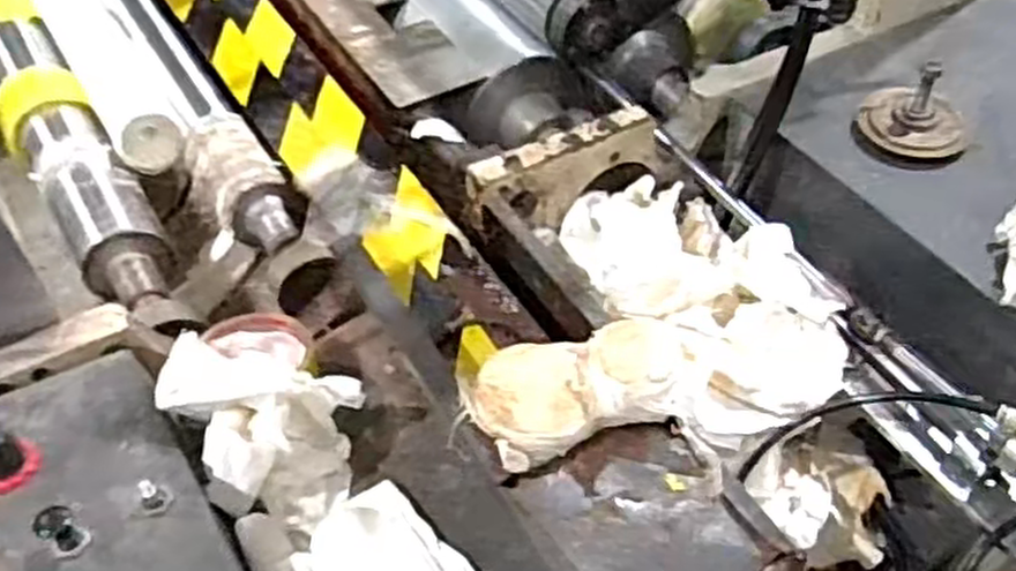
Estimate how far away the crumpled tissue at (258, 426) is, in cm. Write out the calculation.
Edge pixels: (294, 322), (295, 534)
True size: about 14.4 cm
Size in the image = sqrt((295 - 294)^2 + (534 - 322)^2) = 212 px
Focal length: about 930 px
Distance = focal length * true size / size in the image = 930 * 14.4 / 212 = 63.2 cm
